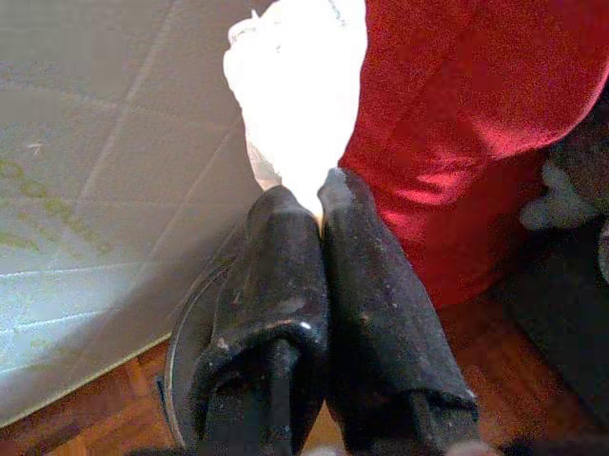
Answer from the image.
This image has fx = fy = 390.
What depth would a depth sensor at the camera report for the spot at pixel 384,193, in centimetres? A rough figure will do.
32
Is the separation between the white crumpled paper wad @ 300,90 and the camera under 24 centimetres? True or false?
true
Does the camera see the spot at pixel 341,273 from a shorter distance than the spot at pixel 110,142? True or false?
true
Which lies at the greater depth: the spot at pixel 180,438 or the spot at pixel 282,342?
spot at pixel 180,438
Of the spot at pixel 298,184 and the spot at pixel 70,247, is the latter farther from the camera? True or false?
true
Can you measure the white crumpled paper wad @ 300,90 to the spot at pixel 298,184, in centimetres? A rough figure will do.
3
